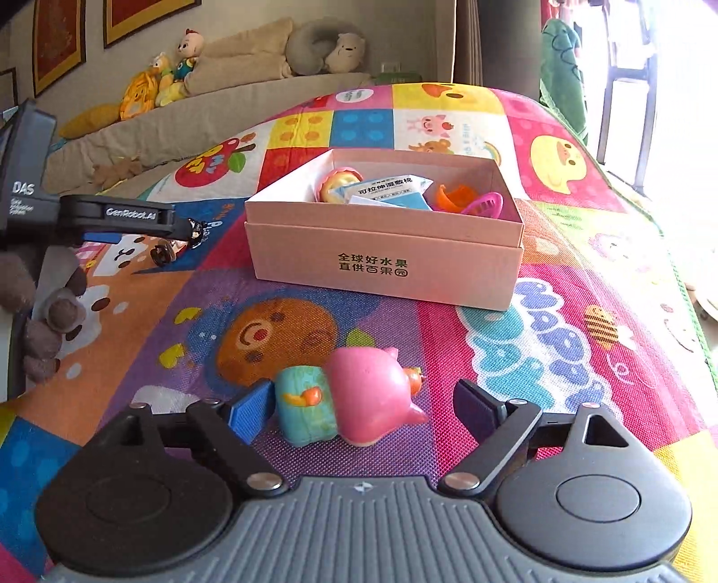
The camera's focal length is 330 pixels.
How far is the point at (213, 119) from where the picture was taken? -> 109.3 centimetres
How far is the point at (399, 40) from where the picture was taken? -> 104.0 centimetres
How far is the point at (444, 419) from where the picture was taken? -> 15.9 centimetres
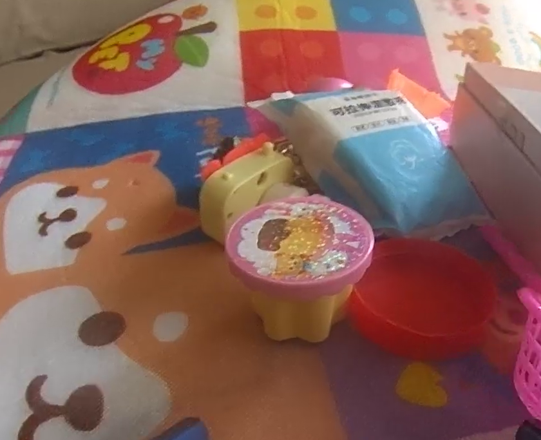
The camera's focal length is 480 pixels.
How far is the point at (37, 349) from where the picture was taken? -> 19.4 centimetres
How far is the point at (487, 29) from where the picture was taken? -> 49.2 centimetres
How far is the point at (349, 344) from where the picture was taken? -> 18.8 centimetres
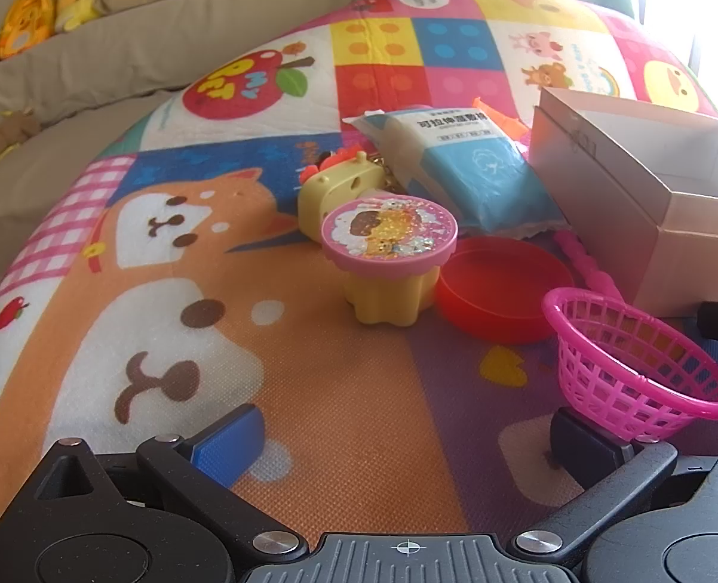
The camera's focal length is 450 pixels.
How far is the point at (401, 505) from where the picture was taken? -> 12.8 centimetres
How far is the point at (397, 366) from where the picture was taken? -> 17.5 centimetres
How far is the point at (610, 62) from where the picture was taken? -> 47.6 centimetres
